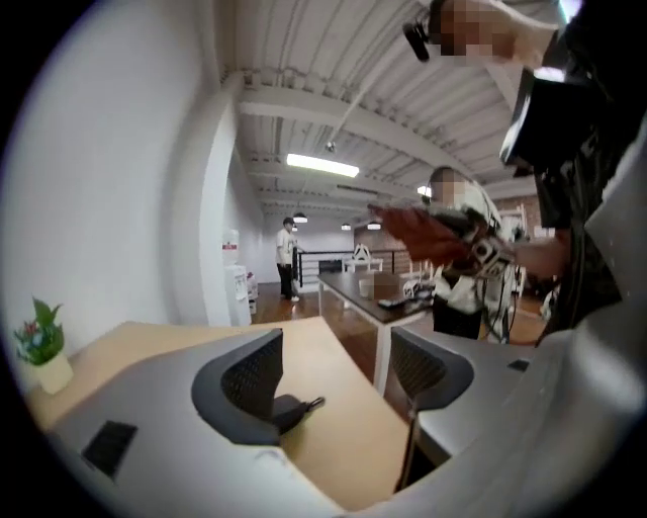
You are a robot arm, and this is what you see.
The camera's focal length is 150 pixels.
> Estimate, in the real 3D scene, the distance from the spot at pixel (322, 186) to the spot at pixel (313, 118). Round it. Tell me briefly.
Best guess: 9 ft.
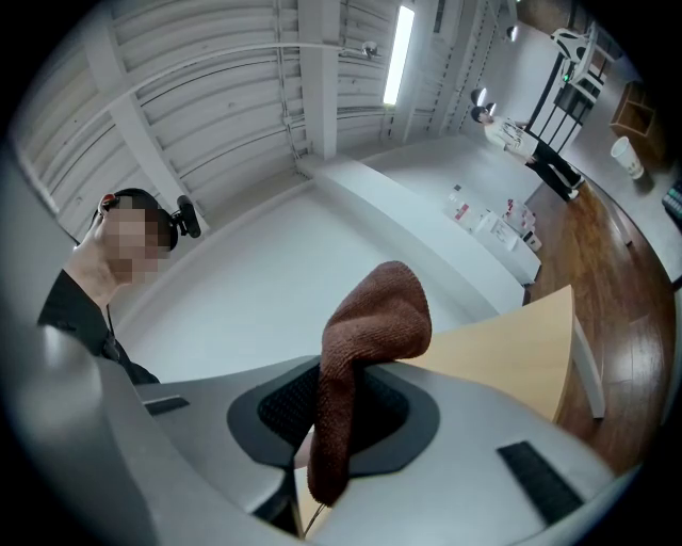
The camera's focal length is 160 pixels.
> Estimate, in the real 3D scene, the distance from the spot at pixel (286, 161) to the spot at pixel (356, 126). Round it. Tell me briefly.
Best guess: 4 ft.
